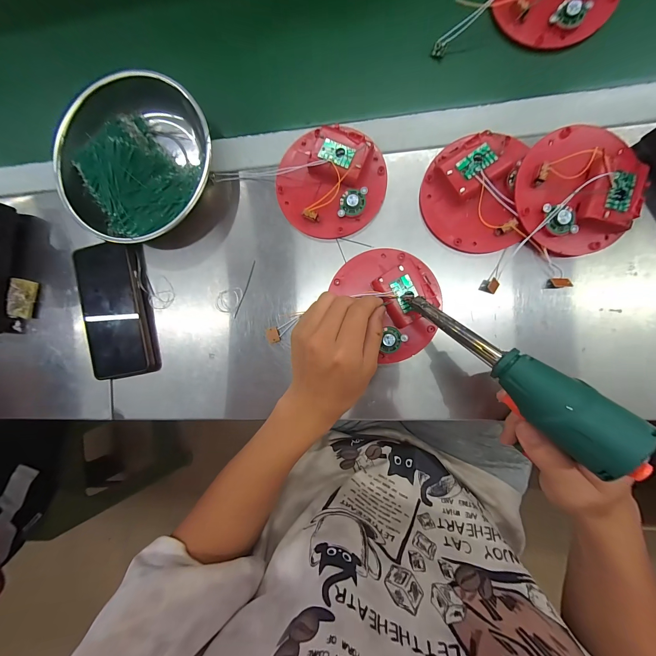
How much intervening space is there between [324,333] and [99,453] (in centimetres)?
144.6

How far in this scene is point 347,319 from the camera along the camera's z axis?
24.6 centimetres

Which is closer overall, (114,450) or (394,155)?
(394,155)

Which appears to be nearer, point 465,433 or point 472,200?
point 472,200

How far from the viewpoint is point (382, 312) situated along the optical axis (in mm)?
271

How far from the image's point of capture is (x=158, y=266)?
0.345m

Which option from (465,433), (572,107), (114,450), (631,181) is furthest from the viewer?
(114,450)

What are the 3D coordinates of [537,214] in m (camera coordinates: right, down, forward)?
(0.205, -0.112, 0.272)

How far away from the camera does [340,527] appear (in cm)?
27.5

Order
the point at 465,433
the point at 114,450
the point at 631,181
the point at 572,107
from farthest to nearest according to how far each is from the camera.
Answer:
the point at 114,450 → the point at 572,107 → the point at 465,433 → the point at 631,181

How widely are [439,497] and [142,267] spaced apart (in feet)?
1.528

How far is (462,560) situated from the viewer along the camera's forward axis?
0.286 meters

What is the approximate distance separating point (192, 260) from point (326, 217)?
0.571 ft

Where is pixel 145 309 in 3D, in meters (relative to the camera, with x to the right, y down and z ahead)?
(-0.225, -0.022, 0.342)

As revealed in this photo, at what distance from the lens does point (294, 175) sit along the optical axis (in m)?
0.317

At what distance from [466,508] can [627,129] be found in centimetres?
44.1

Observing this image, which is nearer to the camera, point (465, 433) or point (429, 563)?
point (429, 563)

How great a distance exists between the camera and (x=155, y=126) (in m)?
0.349

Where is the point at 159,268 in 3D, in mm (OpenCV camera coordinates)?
(-210, -74, 345)

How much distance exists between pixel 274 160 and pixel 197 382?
284 mm

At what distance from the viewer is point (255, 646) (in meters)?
0.209

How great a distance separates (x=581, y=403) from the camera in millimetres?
169

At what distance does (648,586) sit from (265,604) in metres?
0.328
